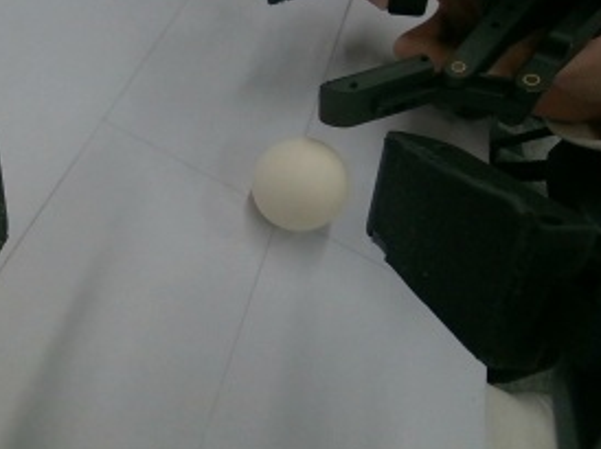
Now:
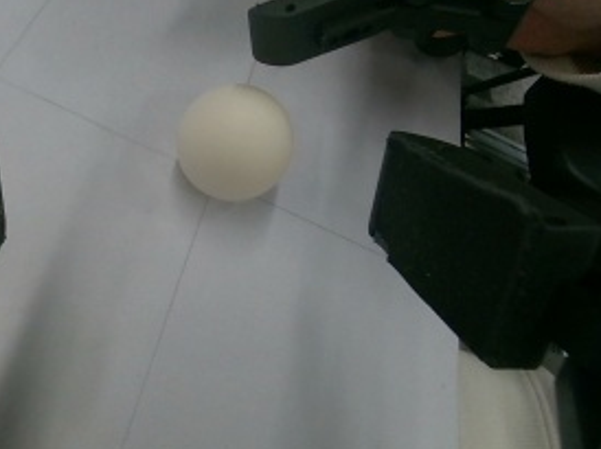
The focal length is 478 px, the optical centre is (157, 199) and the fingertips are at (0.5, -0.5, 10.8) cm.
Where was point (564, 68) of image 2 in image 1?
[582, 134]
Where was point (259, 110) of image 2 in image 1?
[323, 159]
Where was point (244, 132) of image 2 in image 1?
[310, 175]
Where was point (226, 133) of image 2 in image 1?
[296, 176]
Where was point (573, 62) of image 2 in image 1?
[590, 128]
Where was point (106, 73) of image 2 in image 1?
[191, 122]
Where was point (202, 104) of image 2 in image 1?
[276, 152]
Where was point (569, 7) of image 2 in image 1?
[583, 86]
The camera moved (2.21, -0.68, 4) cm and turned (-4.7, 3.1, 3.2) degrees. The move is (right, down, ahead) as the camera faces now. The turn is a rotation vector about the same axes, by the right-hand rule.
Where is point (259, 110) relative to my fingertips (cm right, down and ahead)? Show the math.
Match in image 1: (323, 159)
Lens distortion: small
Corrected for the turn = (323, 159) rotated by (4.7, -3.1, -3.2) degrees = (293, 112)
Shift in x = 293 − 259 = 34 px
Pixels from centre = 293 − 157 = 136 px
Depth = (focal length × move right − pixels from centre × move ahead) / shift = (478 × 2.21 − 136 × 4) / 34 = (1056.38 − 544) / 34 = 512.38 / 34 = 15.1 cm
Right of the camera = (x − centre x) × depth / focal length = (259 − 157) × 15.1 / 478 = 3.2 cm
Down from the camera = (y − centre y) × depth / focal length = (110 − 199) × 15.1 / 478 = -2.8 cm
Offset = (right, down, depth) − fingertips = (3.2, -2.8, 15.1) − (0.5, -0.5, 10.8) = (2.7, -2.3, 4.3) cm
Would the fingertips close on that exact spot? no
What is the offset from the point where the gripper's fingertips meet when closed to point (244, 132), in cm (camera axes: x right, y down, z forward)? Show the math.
Match in image 1: (310, 175)
Lens distortion: small
Corrected for the turn = (310, 175) rotated by (4.7, -3.1, -3.2) degrees = (280, 128)
Shift in x = 280 − 244 = 36 px
Pixels from centre = 280 − 157 = 123 px
Depth = (focal length × move right − pixels from centre × move ahead) / shift = (478 × 2.21 − 123 × 4) / 36 = (1056.38 − 492) / 36 = 564.38 / 36 = 15.7 cm
Right of the camera = (x − centre x) × depth / focal length = (244 − 157) × 15.7 / 478 = 2.9 cm
Down from the camera = (y − centre y) × depth / focal length = (132 − 199) × 15.7 / 478 = -2.2 cm
Offset = (right, down, depth) − fingertips = (2.9, -2.2, 15.7) − (0.5, -0.5, 10.8) = (2.4, -1.7, 4.9) cm
Would the fingertips close on that exact spot? no
